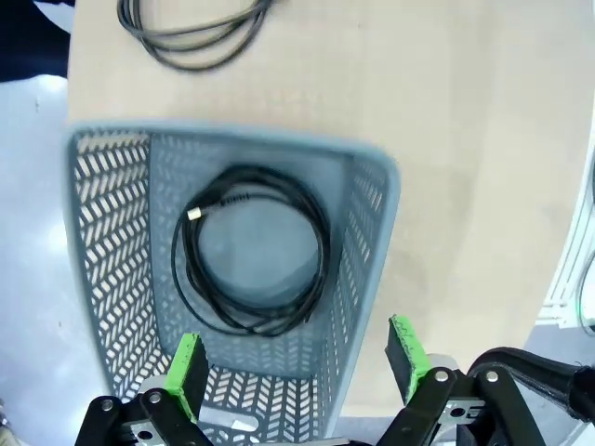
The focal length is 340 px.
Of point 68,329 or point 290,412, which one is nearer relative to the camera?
point 290,412

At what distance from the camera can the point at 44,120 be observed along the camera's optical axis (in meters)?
1.110

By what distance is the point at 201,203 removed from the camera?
30.9 cm

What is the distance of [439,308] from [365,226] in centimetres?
18.9

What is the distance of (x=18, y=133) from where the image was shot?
3.727 feet

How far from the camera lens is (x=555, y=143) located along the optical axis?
28.1cm

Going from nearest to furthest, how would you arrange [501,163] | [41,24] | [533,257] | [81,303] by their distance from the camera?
[81,303] < [501,163] < [533,257] < [41,24]

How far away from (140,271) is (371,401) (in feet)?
1.119

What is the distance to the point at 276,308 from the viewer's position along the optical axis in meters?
0.357

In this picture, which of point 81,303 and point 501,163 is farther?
point 501,163

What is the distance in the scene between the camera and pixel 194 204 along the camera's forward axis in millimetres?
308

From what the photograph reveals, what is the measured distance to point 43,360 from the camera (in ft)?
5.250

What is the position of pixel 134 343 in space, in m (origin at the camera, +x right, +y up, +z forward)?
(-0.177, -0.127, 0.324)

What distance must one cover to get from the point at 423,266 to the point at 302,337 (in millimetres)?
157

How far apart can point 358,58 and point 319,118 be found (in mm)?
67

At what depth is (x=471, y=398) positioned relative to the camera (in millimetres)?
84

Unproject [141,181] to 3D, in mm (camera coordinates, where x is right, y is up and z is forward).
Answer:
(-151, 45, 303)

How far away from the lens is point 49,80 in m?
1.050

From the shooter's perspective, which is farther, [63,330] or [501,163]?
[63,330]

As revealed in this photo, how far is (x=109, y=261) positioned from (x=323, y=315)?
22.6cm

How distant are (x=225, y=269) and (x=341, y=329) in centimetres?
14.3

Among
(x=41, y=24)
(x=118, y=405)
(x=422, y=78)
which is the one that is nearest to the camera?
(x=118, y=405)

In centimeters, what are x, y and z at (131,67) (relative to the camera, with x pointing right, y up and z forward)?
(-16.4, 15.9, 28.1)
